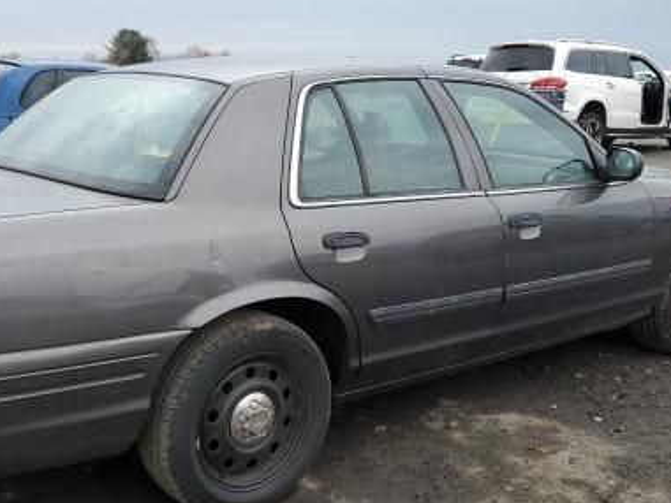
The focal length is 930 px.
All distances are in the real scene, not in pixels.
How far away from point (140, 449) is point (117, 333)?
0.53 m

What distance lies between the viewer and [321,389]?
336 cm

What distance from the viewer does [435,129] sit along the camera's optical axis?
152 inches

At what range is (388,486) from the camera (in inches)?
138

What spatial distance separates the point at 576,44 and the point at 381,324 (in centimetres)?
1274

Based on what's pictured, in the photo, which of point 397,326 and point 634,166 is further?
point 634,166

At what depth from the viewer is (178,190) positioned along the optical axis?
3.00m

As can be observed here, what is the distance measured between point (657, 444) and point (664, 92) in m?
13.6

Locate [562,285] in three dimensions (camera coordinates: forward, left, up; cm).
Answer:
(423, -100, -16)

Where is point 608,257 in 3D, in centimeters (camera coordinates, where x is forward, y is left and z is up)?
(446, -126, -3)

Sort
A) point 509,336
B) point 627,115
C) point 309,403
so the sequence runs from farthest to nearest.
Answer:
1. point 627,115
2. point 509,336
3. point 309,403

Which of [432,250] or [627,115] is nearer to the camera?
[432,250]

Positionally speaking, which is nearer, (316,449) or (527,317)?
(316,449)

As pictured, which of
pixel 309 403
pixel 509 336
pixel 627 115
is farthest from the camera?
pixel 627 115

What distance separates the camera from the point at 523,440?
400 cm

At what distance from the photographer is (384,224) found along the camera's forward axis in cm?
348

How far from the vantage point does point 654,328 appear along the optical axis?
5.03m

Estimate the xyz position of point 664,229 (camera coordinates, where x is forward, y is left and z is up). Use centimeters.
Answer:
(480, -162, 10)

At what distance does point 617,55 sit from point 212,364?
14533mm

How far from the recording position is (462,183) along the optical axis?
384 cm

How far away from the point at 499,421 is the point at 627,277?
1.01 metres

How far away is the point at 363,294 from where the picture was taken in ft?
11.2

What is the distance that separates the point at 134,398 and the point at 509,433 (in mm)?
1883
